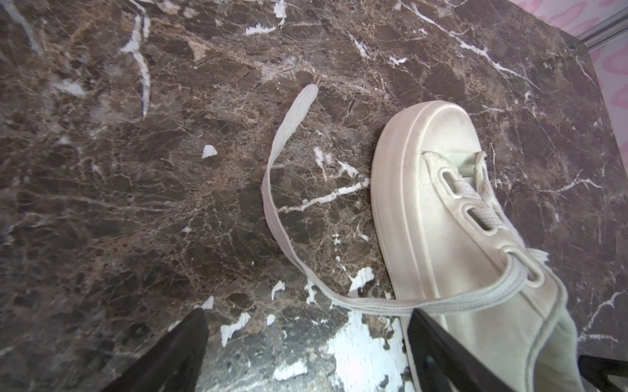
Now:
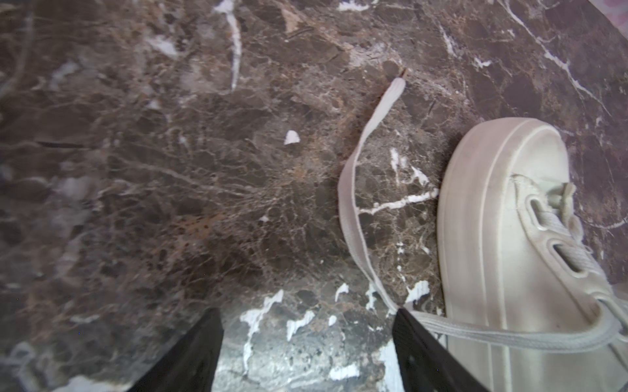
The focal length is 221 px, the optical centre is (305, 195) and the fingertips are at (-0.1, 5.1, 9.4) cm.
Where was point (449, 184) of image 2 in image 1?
[376, 172]
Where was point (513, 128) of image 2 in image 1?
[419, 111]
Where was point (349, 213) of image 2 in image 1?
[271, 213]
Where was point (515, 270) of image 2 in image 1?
[439, 240]
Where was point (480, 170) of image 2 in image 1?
[396, 153]
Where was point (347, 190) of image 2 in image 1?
[267, 191]
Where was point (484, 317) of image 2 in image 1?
[421, 291]
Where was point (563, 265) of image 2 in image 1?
[476, 226]
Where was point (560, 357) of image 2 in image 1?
[484, 313]
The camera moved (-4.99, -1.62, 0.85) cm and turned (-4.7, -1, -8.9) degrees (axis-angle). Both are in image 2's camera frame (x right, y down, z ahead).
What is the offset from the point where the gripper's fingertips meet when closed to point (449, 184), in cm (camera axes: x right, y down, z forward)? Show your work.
Match in image 1: (376, 172)
Lens distortion: small
Corrected for the turn = (376, 172) rotated by (4.7, 1, 8.9) degrees = (385, 165)
Parallax in x = 385 - 449 = -64 px
Pixels from centre = 385 - 305 = 80 px
Depth = (focal length × move right - pixels from centre × move ahead) / parallax = (221 × (-4.99) - 80 × 0.85) / (-64) = (-1102.79 - 68) / (-64) = -1170.79 / (-64) = 18.3 cm
Right of the camera = (x - centre x) × depth / focal length = (449 - 305) × 18.3 / 221 = 11.9 cm
Down from the camera = (y - centre y) × depth / focal length = (184 - 195) × 18.3 / 221 = -0.9 cm
Offset = (right, down, depth) - fingertips = (11.9, -0.9, 18.3) - (-0.1, 5.1, 9.4) = (12.0, -6.0, 8.9) cm
If I closed now, would that point be between the fingertips? no
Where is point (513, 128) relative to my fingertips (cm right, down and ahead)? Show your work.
Match in image 1: (419, 111)
Lens distortion: small
Corrected for the turn = (419, 111) rotated by (4.7, 1, 8.9) degrees = (441, 109)
Parallax in x = 441 - 513 = -72 px
Pixels from centre = 441 - 305 = 136 px
Depth = (focal length × move right - pixels from centre × move ahead) / parallax = (221 × (-4.99) - 136 × 0.85) / (-72) = (-1102.79 - 115.6) / (-72) = -1218.39 / (-72) = 16.9 cm
Right of the camera ≈ 16.0 cm
Down from the camera ≈ -4.8 cm
Offset = (right, down, depth) - fingertips = (16.0, -4.8, 16.9) - (-0.1, 5.1, 9.4) = (16.1, -9.9, 7.5) cm
If I closed now, would that point be between the fingertips? no
